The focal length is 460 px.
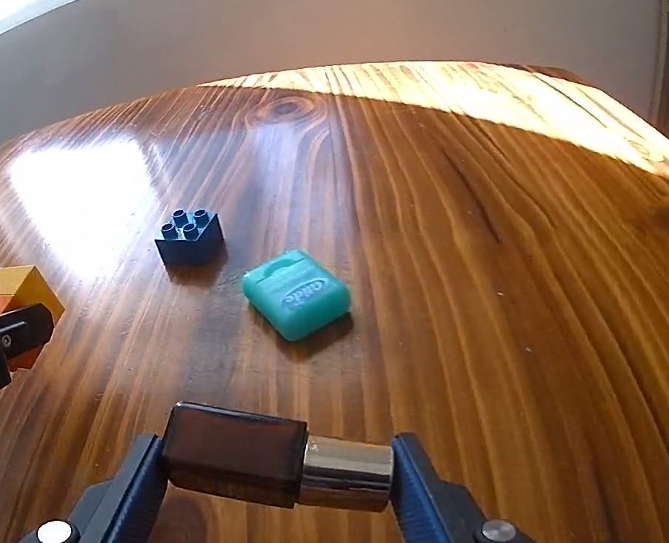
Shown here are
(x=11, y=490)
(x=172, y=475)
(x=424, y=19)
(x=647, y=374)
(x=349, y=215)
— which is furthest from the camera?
(x=424, y=19)

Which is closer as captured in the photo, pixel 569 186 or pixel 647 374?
pixel 647 374

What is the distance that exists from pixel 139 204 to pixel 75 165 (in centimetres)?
18.6

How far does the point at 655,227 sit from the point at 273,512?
0.314 m

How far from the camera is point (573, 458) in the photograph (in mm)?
156

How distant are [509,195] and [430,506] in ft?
0.900

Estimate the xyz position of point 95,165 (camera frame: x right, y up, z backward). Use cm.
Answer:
(-25.4, 12.2, -44.0)

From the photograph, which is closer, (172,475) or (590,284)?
(172,475)

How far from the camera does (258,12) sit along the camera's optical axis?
1.021 metres

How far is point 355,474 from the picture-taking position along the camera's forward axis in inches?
3.88

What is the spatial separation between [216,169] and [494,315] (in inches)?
10.41

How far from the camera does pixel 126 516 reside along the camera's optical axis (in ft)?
0.234

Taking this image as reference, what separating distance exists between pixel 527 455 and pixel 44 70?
4.697ft

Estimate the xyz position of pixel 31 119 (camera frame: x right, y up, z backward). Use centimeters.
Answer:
(-89.8, 50.0, -112.2)

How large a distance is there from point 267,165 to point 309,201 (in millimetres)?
78

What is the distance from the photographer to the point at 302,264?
0.772ft

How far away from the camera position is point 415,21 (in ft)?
3.401

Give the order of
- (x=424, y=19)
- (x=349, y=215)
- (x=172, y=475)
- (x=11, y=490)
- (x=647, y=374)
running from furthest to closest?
(x=424, y=19)
(x=349, y=215)
(x=647, y=374)
(x=11, y=490)
(x=172, y=475)

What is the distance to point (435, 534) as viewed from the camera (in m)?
0.073

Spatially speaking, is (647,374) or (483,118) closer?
(647,374)

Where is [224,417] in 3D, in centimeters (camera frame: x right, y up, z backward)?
(-2.7, -3.5, -10.5)

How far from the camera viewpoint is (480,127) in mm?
413

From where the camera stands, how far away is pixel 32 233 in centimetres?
34.1
